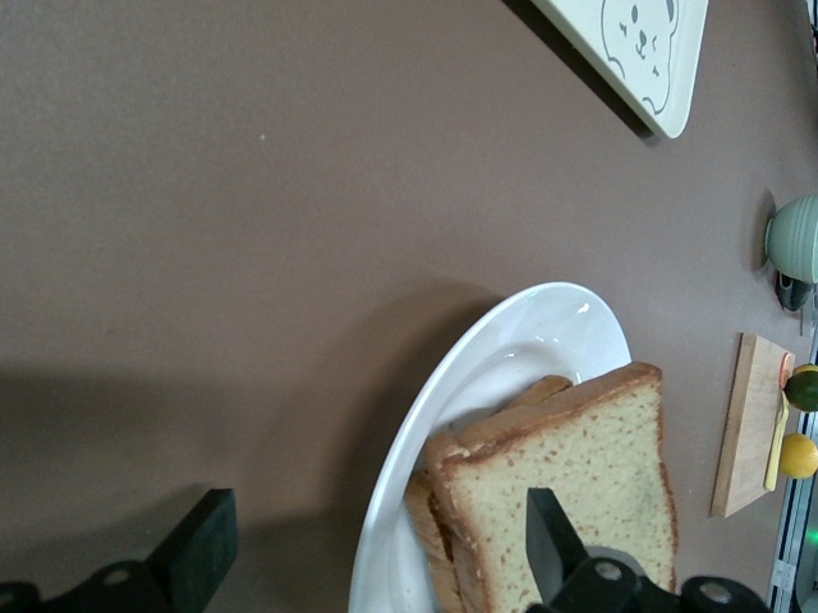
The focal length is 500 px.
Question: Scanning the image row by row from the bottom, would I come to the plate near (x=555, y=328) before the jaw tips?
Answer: No

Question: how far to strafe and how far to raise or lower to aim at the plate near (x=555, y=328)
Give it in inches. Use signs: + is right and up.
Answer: 3.2, 1.8

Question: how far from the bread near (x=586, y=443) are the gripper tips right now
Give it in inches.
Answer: 3.6

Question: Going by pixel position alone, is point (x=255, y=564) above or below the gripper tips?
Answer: Below

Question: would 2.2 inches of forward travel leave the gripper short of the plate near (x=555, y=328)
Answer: Yes

